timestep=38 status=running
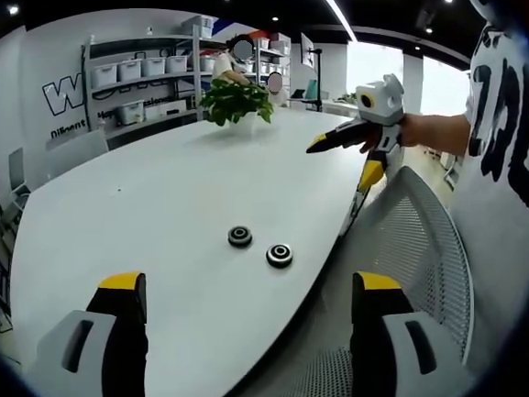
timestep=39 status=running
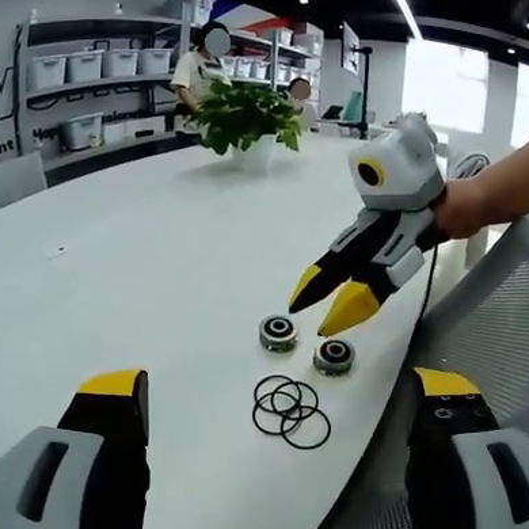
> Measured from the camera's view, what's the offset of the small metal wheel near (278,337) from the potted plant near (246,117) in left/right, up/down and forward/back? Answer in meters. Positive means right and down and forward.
0.122, 0.479, -0.510
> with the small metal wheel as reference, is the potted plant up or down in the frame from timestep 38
up
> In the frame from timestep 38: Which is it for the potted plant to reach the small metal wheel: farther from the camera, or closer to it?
closer
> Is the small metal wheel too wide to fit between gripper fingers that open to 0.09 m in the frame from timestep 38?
No.
